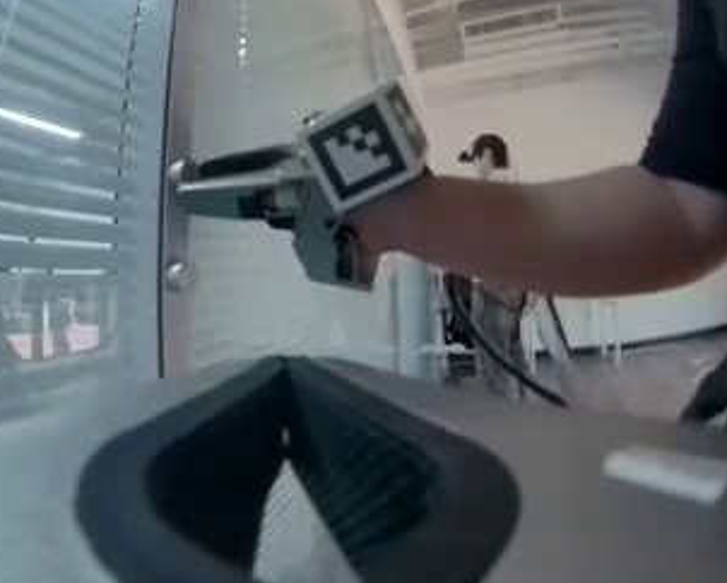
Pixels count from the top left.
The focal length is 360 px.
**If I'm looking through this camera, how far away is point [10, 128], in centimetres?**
16.0cm

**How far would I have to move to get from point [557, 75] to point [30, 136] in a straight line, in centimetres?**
433.7cm

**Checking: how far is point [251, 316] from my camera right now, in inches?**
18.9in

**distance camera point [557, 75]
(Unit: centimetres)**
326.5cm

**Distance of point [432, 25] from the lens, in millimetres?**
3033mm

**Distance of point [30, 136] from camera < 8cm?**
no

